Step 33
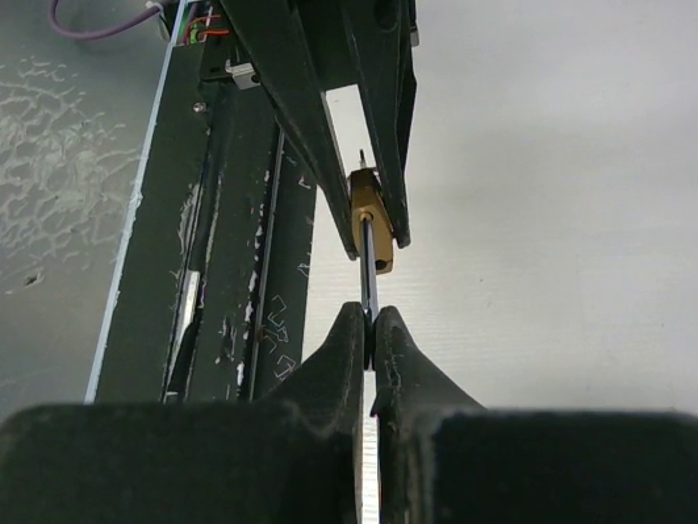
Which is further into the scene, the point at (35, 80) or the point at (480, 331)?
I'd go with the point at (35, 80).
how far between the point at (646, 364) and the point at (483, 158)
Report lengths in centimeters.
They're about 18.2 centimeters apart.
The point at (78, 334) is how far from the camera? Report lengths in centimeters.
The camera is 42.7 centimeters from the point at (78, 334).
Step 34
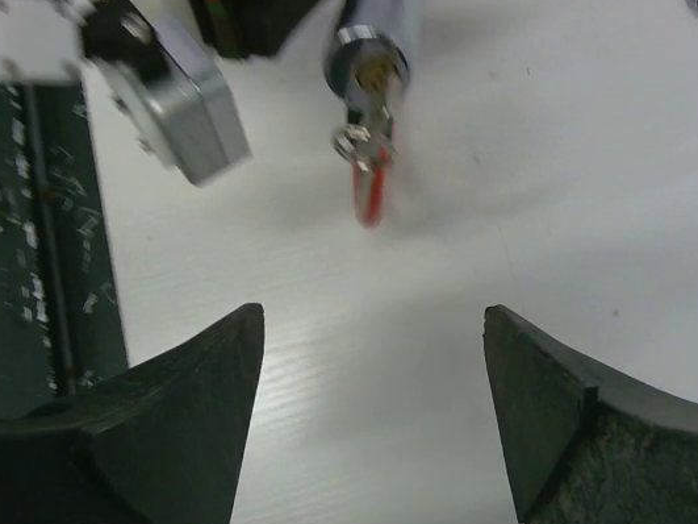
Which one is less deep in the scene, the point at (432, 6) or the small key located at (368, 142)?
The small key located at (368, 142), it seems.
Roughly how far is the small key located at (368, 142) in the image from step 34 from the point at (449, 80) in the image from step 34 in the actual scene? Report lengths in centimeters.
~22.9 centimeters
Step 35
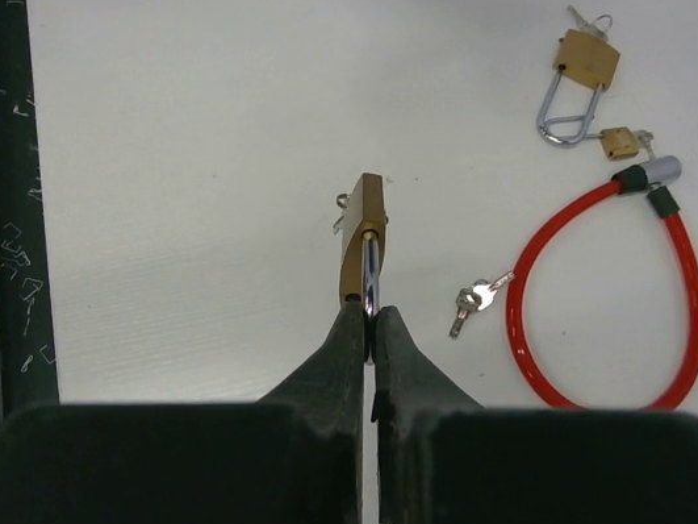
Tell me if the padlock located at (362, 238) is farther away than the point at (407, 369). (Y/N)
Y
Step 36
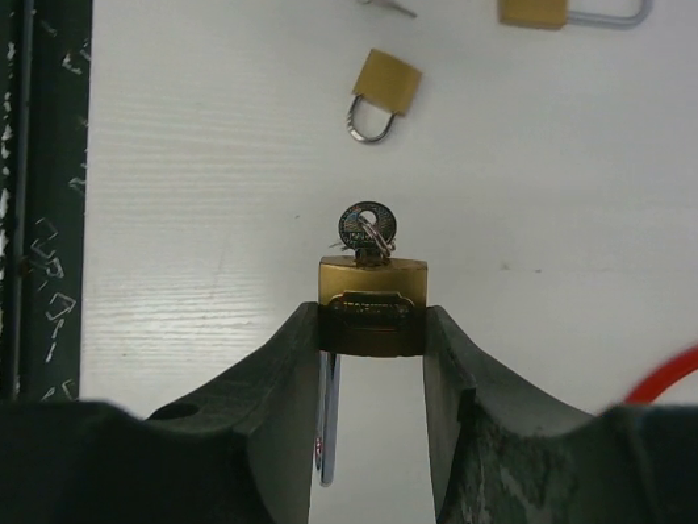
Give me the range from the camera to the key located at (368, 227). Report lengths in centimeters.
Its depth is about 14.1 centimeters.
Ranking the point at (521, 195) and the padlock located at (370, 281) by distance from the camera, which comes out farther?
The farther one is the point at (521, 195).
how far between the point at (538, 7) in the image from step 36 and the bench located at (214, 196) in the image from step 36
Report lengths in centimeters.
I get 24.8 centimeters.
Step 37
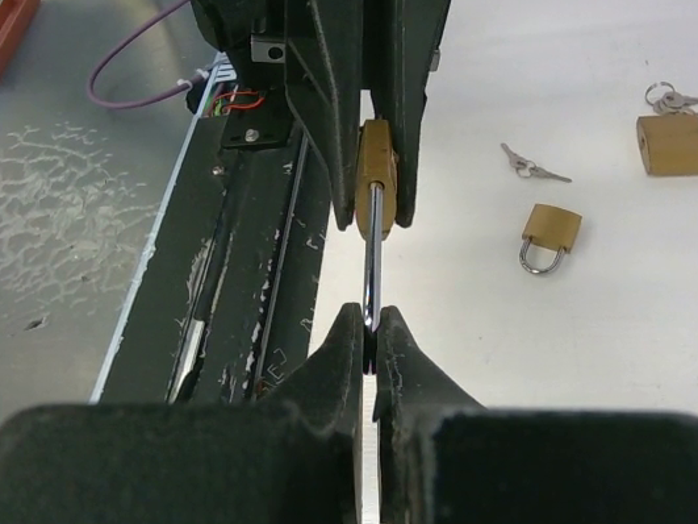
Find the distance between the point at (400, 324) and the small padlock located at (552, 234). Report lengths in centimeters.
It comes to 29.0 centimeters.
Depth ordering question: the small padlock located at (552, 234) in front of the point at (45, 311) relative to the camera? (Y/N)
Y
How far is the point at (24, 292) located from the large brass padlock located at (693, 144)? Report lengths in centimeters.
I get 59.1 centimeters.
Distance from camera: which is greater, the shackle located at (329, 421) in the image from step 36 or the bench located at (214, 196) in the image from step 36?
Looks like the bench.
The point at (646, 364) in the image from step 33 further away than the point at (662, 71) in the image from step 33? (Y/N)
N
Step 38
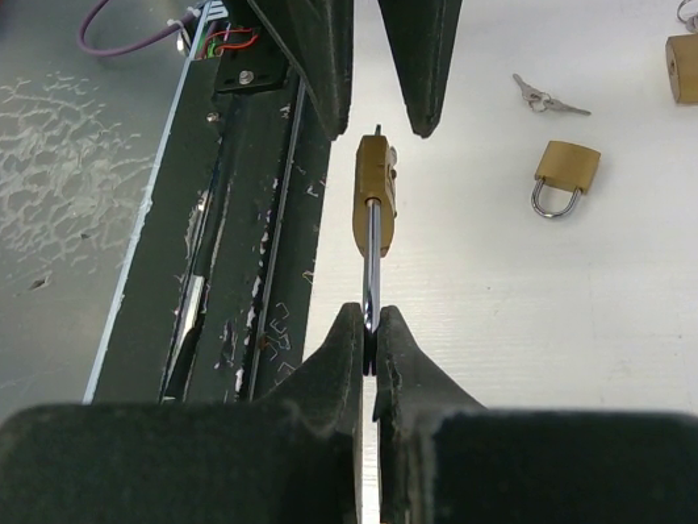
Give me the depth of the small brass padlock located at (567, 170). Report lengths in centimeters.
I'd say 34.6 centimeters.
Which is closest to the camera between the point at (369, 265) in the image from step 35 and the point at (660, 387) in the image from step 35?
Closer: the point at (369, 265) in the image from step 35
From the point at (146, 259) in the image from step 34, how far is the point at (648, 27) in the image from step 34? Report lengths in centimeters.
Roughly 37.1 centimeters.
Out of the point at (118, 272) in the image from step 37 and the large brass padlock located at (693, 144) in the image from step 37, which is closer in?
That would be the large brass padlock located at (693, 144) in the image from step 37.
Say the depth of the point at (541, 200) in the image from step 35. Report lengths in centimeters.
Close to 43.7 centimeters.
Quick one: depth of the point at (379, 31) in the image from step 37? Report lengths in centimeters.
16.8 centimeters, roughly.
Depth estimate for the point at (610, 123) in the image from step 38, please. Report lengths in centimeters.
36.6 centimeters from the camera.
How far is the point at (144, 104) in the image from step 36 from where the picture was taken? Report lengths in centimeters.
It's about 32.3 centimeters away.
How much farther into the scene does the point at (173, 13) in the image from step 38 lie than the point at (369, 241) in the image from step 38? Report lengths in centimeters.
That's about 43.3 centimeters.
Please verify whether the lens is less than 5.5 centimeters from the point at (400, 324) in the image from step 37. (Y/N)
N
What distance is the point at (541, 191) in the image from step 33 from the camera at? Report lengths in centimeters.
36.5 centimeters or so.
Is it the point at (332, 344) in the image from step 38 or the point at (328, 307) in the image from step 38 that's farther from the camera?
The point at (328, 307) in the image from step 38 lies farther out.
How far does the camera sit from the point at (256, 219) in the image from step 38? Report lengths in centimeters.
Somewhere near 42.3 centimeters.
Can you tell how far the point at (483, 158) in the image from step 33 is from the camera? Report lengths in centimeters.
The point at (483, 158) in the image from step 33 sits about 38.7 centimeters away.
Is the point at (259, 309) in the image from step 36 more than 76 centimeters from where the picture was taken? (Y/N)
N
